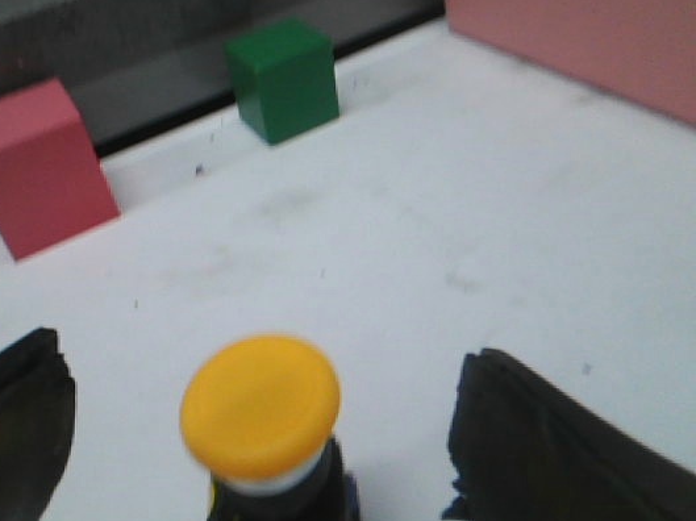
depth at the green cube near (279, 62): 35.6 cm
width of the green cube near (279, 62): 6.2 cm
